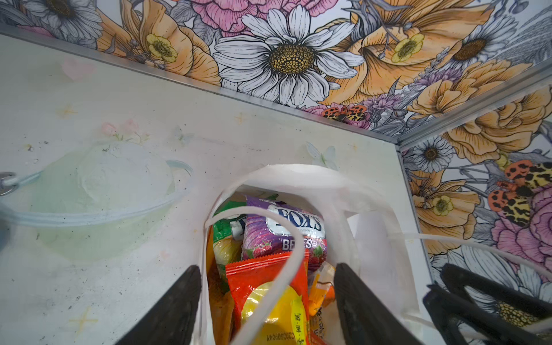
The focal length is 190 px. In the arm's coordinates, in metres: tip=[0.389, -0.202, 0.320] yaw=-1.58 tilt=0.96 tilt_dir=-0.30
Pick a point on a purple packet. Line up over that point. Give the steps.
Purple packet: pixel (267, 239)
Where the gripper would land: (224, 271)
Offset right in the image ≈ 0.043 m
Offset up in the image ≈ 0.028 m
Image right, in the arm's axes = (cos(yaw), sin(yaw)) = (cos(-1.58), sin(-1.58)) = (-0.009, -1.000)
Image up, in the arm's axes = (-sin(yaw), cos(yaw)) = (1.000, -0.009)
Move = offset right · image right + offset up · image up = 0.043 · (-0.009, -1.000) + 0.028 · (1.000, -0.009) = (0.028, -0.043) m
New position = tip + move = (0.389, -0.202) + (0.028, -0.043) = (0.417, -0.245) m
Distance to move = √(0.028² + (-0.043)²) = 0.051 m
Already lined up (within 0.02 m)? 0.051 ≥ 0.02, so no
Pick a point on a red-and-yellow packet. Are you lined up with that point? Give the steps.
Red-and-yellow packet: pixel (251, 274)
Where the gripper would land: (224, 271)
Offset right in the image ≈ 0.026 m
Offset up in the image ≈ -0.003 m
Image right, in the arm's axes = (cos(yaw), sin(yaw)) = (cos(-1.58), sin(-1.58)) = (-0.009, -1.000)
Image up, in the arm's axes = (-sin(yaw), cos(yaw)) = (1.000, -0.009)
Move = offset right · image right + offset up · image up = 0.026 · (-0.009, -1.000) + (-0.003) · (1.000, -0.009) = (-0.003, -0.026) m
New position = tip + move = (0.389, -0.202) + (-0.003, -0.026) = (0.386, -0.228) m
Distance to move = √((-0.003)² + (-0.026)²) = 0.026 m
Lined up (within 0.02 m)? 0.026 ≥ 0.02, so no
